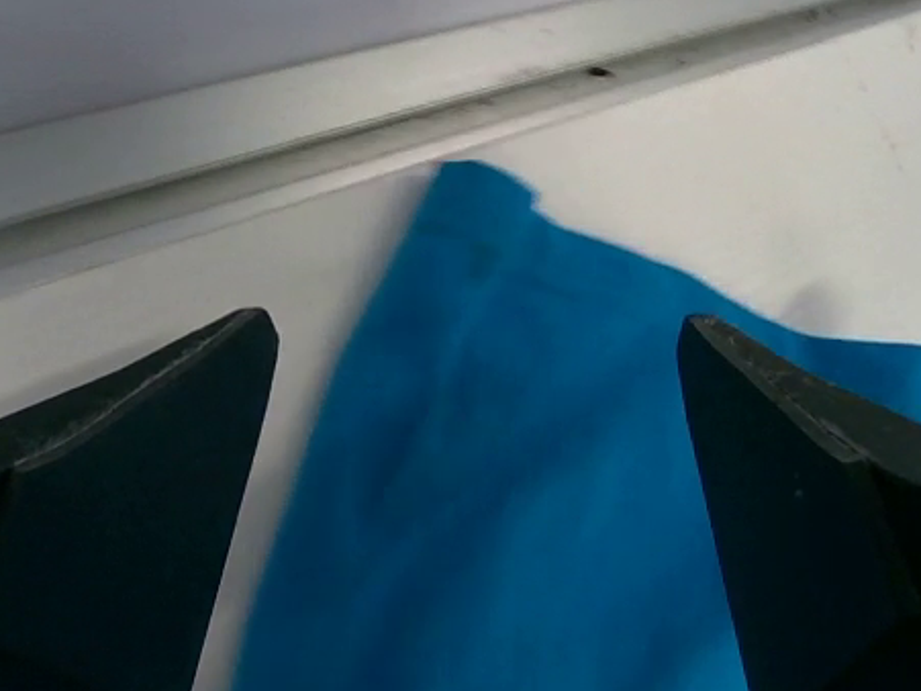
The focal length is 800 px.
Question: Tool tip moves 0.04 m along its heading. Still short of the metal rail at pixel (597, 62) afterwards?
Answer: Yes.

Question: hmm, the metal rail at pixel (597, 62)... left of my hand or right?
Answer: right

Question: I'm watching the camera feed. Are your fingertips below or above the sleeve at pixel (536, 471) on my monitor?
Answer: Above.

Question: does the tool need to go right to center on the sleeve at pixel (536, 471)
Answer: Yes.

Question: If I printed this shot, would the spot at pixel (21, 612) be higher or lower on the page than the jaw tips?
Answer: Lower.

